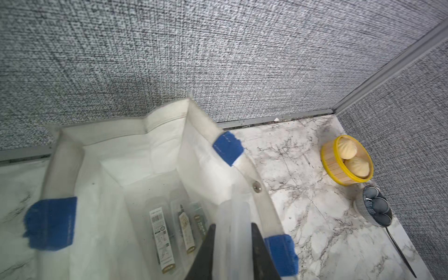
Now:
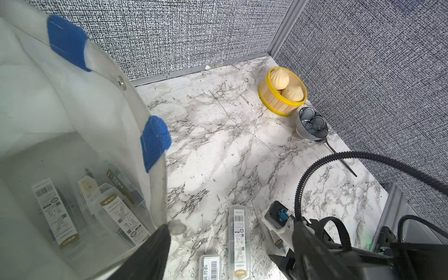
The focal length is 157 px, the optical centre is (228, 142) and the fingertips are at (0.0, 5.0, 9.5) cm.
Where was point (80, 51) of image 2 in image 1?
[234, 156]
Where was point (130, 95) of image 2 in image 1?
[262, 199]
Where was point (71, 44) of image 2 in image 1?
[231, 152]
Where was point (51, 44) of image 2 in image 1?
[214, 145]
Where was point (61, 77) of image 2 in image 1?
[203, 156]
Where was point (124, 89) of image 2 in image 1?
[256, 191]
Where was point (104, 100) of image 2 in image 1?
[226, 179]
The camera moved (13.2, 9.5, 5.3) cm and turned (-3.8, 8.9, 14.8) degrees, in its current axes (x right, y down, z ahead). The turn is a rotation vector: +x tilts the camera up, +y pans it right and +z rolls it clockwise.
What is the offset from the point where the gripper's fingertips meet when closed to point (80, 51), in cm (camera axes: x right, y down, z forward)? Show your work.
In image 1: (234, 156)
Lens distortion: small
Corrected for the turn = (234, 156) rotated by (3.8, -8.9, -14.8) degrees = (212, 147)
Disparity in x = 212 - 80 = 132 px
Pixels from centre = 212 - 228 = -16 px
Depth = (focal length · move right - pixels from centre · move ahead) / disparity = (157 · 13.2 - (-16) · 5.3) / 132 = (2072.4 - (-84.8)) / 132 = 2157.2 / 132 = 16.3 cm
Right of the camera ≈ -15.4 cm
Down from the camera ≈ -8.9 cm
From the fingertips = (right, down, depth) - fingertips = (-15.4, -8.9, 16.3) - (0.0, 5.0, 9.5) = (-15.4, -13.9, 6.8) cm
Is that point where the fingertips would close? no
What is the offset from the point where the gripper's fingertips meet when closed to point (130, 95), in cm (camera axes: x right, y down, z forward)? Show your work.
In image 1: (262, 199)
Lens distortion: small
Corrected for the turn = (262, 199) rotated by (3.8, -8.9, -14.8) degrees = (248, 179)
Disparity in x = 248 - 130 = 118 px
Pixels from centre = 248 - 228 = 20 px
Depth = (focal length · move right - pixels from centre · move ahead) / disparity = (157 · 13.2 - 20 · 5.3) / 118 = (2072.4 - 106) / 118 = 1966.4 / 118 = 16.7 cm
Right of the camera ≈ -10.5 cm
Down from the camera ≈ -4.7 cm
From the fingertips = (right, down, depth) - fingertips = (-10.5, -4.7, 16.7) - (0.0, 5.0, 9.5) = (-10.5, -9.7, 7.2) cm
Is that point where the fingertips would close? no
